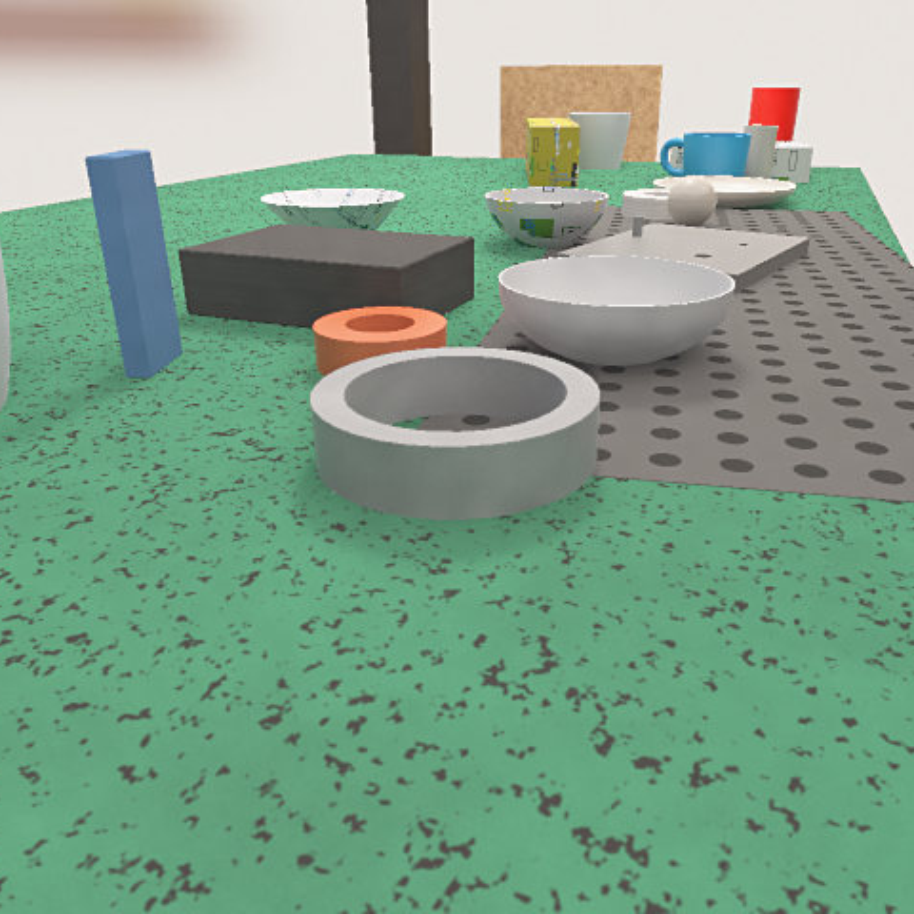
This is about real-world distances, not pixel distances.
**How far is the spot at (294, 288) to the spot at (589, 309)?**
0.17 m

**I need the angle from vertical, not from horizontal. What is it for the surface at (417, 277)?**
0 deg

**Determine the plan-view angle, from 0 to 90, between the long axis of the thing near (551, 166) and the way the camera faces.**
4 deg

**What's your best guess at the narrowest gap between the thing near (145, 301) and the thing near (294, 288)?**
0.06 m

